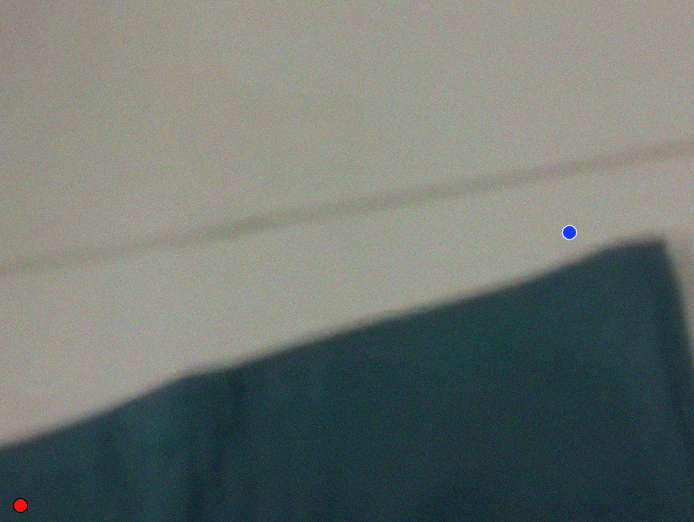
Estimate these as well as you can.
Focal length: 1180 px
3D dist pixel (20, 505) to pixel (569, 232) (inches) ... 9.1
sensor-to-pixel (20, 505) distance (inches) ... 17.8
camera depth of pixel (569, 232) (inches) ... 17.4
